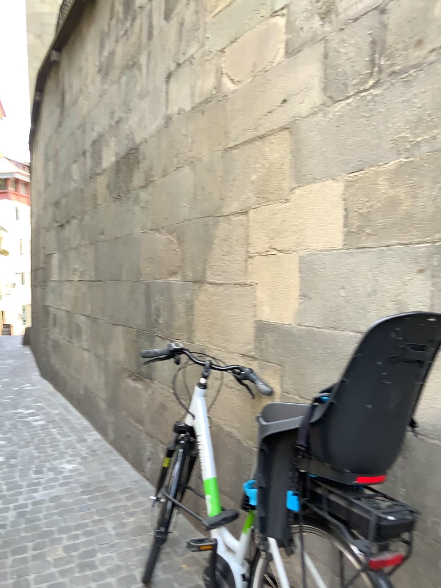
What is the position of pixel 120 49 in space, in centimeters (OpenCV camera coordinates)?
(-83, -203, 438)

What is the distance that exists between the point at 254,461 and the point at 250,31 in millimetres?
2008

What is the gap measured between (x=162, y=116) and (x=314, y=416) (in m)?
2.57

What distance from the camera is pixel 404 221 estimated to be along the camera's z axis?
5.47ft

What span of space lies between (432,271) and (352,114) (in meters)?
0.67

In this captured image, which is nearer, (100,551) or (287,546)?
(287,546)

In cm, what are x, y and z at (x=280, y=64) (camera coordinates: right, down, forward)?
(26, -99, 227)

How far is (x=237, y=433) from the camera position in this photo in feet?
8.37

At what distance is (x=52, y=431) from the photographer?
16.0 feet

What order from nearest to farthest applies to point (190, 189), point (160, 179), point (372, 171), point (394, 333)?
point (394, 333) < point (372, 171) < point (190, 189) < point (160, 179)

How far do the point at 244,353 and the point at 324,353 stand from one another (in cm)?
58

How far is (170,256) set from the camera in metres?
3.27

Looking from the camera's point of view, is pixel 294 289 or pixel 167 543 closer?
pixel 294 289

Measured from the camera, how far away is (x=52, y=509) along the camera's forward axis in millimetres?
3254

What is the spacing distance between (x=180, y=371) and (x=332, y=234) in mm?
1595

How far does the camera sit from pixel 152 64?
3.59m

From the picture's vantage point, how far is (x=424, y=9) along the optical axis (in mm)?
1602

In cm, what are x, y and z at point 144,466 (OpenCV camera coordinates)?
(-50, 113, 351)

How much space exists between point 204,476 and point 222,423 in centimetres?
39

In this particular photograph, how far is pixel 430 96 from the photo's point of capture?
158cm

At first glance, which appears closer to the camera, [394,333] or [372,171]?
[394,333]

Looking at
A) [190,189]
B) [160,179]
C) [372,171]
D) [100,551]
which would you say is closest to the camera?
[372,171]

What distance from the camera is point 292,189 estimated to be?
2191 mm
